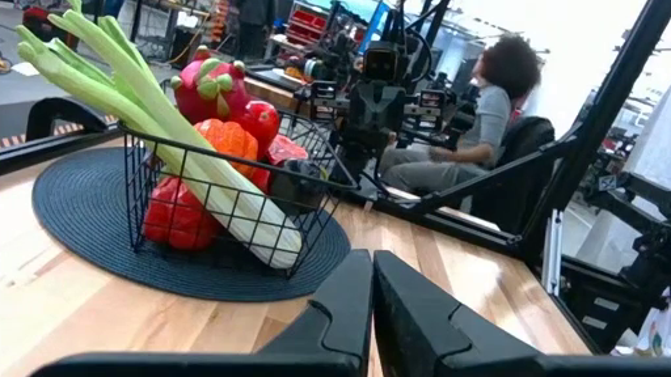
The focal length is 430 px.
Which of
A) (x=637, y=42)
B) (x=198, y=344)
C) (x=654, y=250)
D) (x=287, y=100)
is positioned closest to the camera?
(x=198, y=344)

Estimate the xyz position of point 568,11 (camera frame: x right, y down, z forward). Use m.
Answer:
(2.591, -1.977, 4.700)

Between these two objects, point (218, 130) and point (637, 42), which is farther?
point (637, 42)

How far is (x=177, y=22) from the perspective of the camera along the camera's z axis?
537.3cm

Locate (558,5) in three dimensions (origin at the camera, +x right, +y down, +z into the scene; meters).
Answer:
(2.499, -2.043, 4.722)

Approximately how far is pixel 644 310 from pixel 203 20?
217.07 inches

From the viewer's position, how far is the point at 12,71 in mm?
3486

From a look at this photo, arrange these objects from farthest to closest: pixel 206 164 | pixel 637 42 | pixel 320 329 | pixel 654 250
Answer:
pixel 654 250 > pixel 637 42 > pixel 206 164 > pixel 320 329

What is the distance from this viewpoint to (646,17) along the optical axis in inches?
25.37

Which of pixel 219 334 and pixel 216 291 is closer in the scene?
pixel 219 334

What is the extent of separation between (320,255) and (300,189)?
0.375 ft

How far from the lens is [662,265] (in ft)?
2.497

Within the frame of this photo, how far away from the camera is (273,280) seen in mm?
440

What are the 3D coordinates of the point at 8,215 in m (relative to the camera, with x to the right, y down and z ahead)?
(-0.307, 0.025, 0.396)

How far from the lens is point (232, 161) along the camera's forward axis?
392 mm

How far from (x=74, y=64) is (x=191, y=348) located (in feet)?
0.786

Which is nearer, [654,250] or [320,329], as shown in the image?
[320,329]

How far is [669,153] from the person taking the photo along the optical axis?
2.708 metres

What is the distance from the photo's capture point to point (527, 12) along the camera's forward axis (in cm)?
482.7

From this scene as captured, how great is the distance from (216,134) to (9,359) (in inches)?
9.99

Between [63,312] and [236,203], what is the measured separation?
161 mm

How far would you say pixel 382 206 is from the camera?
764mm

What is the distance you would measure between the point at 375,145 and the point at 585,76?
4.999 m
